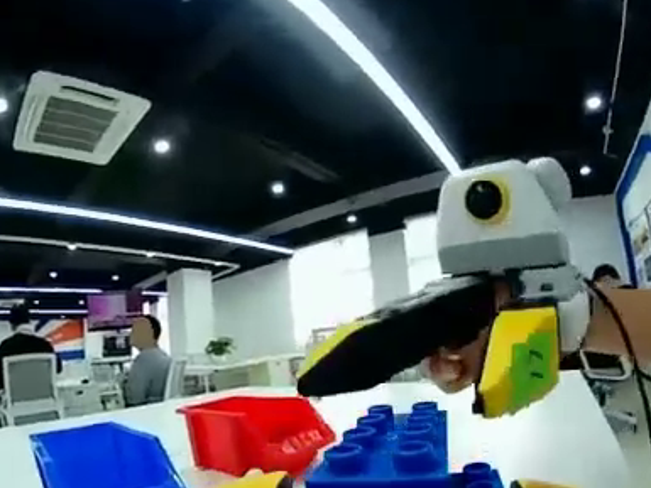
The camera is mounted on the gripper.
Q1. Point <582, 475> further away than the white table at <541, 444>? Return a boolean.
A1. False

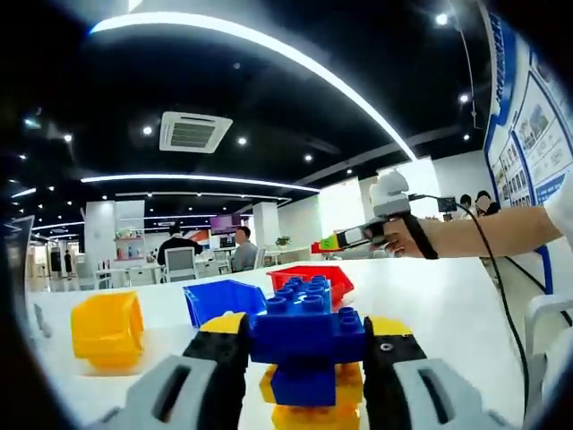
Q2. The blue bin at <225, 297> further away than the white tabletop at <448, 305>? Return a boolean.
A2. True

